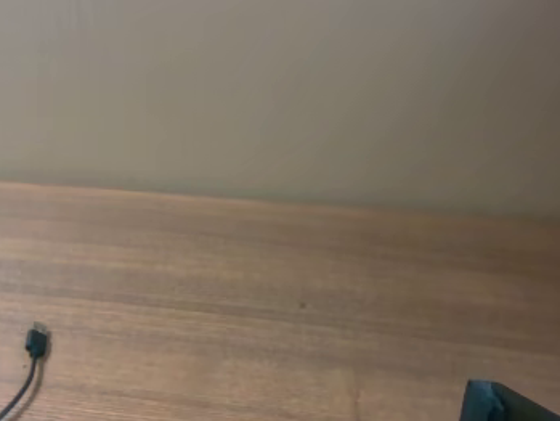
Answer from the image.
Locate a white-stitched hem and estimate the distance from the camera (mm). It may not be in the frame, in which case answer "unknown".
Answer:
unknown
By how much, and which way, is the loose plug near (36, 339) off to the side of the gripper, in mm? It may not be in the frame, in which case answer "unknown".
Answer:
136 mm to the left.
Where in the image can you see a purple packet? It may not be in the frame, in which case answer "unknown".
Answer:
unknown
